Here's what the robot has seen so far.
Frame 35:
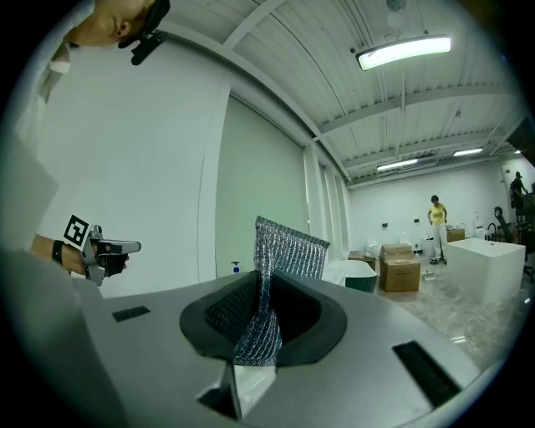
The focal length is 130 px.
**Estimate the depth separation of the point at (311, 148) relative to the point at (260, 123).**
Around 0.64 metres

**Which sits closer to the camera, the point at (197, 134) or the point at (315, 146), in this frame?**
The point at (197, 134)

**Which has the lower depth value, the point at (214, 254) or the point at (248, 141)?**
The point at (214, 254)

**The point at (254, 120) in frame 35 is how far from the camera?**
Around 1.28 metres

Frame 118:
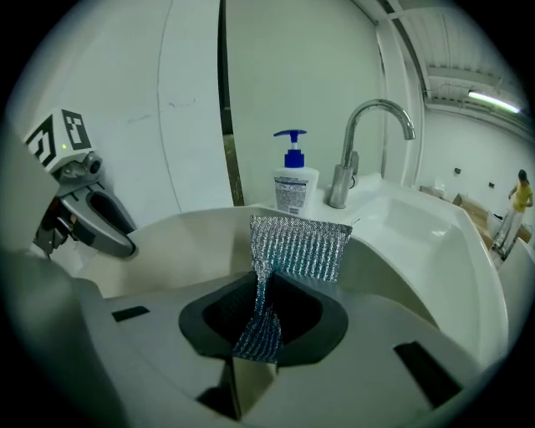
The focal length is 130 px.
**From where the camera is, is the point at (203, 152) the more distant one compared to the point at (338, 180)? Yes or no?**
No

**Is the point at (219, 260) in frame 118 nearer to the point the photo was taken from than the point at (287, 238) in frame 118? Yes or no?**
No

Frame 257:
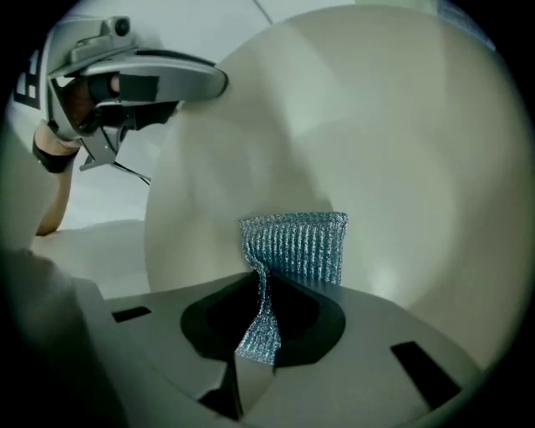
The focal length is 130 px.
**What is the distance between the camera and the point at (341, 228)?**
Around 0.09 metres

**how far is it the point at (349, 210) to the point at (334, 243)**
Around 0.03 metres

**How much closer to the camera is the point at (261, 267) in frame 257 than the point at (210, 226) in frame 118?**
0.06 metres

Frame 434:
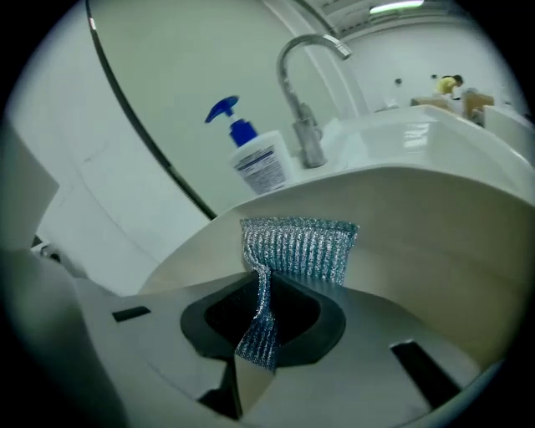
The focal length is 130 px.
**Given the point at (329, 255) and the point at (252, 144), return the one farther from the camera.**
The point at (252, 144)

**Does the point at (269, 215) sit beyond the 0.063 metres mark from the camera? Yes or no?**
Yes

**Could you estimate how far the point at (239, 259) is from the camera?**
Around 0.13 metres

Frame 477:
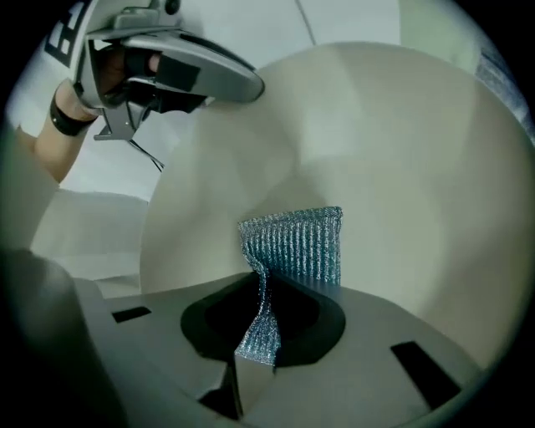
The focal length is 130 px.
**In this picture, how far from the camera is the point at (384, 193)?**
Around 0.08 metres

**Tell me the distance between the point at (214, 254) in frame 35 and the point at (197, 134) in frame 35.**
Around 0.71 metres

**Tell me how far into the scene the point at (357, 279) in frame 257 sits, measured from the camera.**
Around 0.08 metres

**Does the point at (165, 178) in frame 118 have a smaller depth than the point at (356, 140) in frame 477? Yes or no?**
No

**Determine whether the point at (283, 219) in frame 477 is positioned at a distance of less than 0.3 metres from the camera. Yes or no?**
Yes

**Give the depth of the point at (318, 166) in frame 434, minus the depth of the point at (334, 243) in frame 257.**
0.18 metres

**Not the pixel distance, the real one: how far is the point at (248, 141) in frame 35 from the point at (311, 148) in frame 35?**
Around 1.32 metres

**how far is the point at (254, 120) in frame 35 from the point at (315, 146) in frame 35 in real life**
Around 1.33 metres

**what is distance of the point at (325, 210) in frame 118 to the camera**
Around 0.31 metres

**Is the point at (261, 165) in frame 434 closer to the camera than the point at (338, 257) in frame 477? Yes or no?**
No

